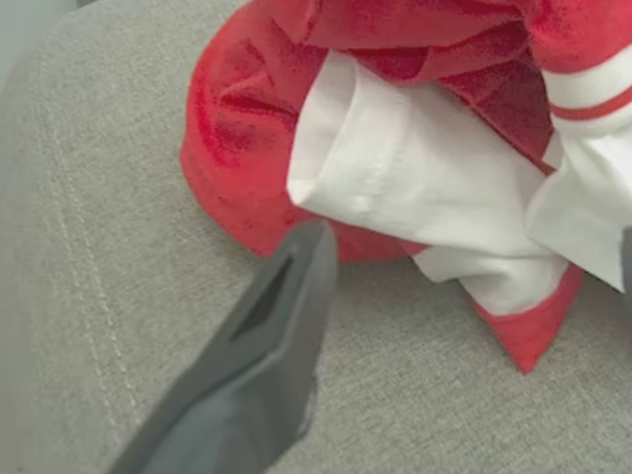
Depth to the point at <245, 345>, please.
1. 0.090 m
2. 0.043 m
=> 1
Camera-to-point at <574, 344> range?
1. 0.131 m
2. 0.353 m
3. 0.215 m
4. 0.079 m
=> 3
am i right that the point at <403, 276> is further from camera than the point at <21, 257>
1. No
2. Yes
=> 1
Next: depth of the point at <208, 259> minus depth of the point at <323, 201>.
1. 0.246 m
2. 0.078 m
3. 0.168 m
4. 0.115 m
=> 2
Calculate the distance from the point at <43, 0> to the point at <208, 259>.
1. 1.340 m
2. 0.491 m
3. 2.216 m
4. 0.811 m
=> 2
